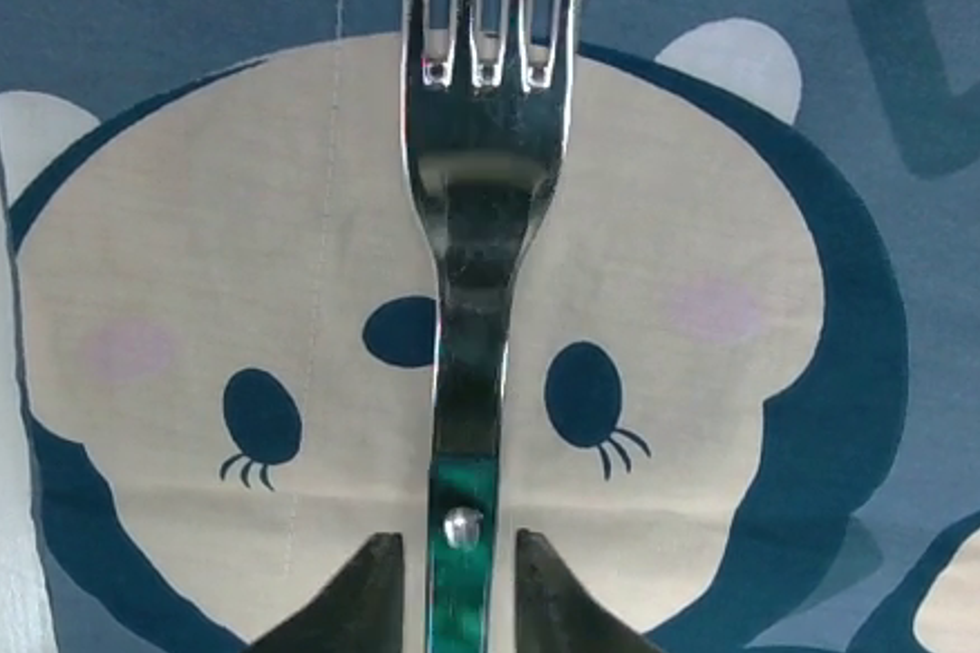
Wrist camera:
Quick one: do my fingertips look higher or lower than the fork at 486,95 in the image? lower
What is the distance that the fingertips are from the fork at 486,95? 7.3 cm
